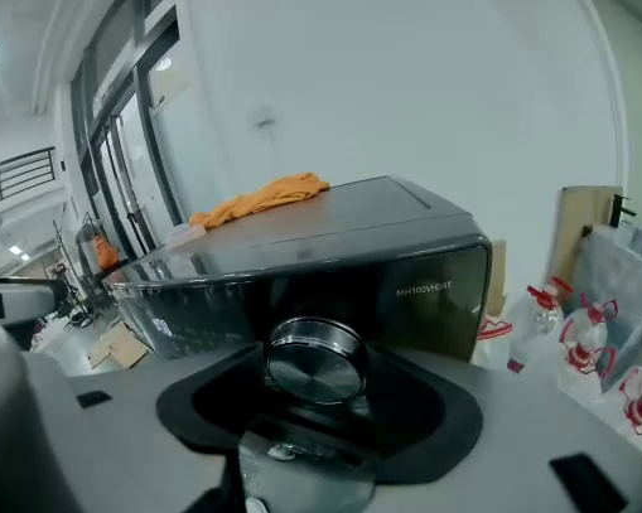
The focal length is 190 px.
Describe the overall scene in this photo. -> A close, wide-angle view shows a dark appliance with a round metallic knob on its front and a crumpled cloth on top. Behind it is a pale wall with tall dark-framed glass doors to the left, and clear plastic bottles are gathered on the right. Parts of the gripper fill the bottom of the view.
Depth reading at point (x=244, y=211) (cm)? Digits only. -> 44.2
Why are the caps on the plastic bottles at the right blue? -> The caps and handles on those bottles are red, not blue.
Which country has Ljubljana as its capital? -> Ljubljana is the capital of Slovenia.
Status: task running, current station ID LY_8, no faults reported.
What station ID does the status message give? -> LY_8
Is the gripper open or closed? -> I can't tell for sure, because the gripper's jaws aren't clearly visible around the knob.
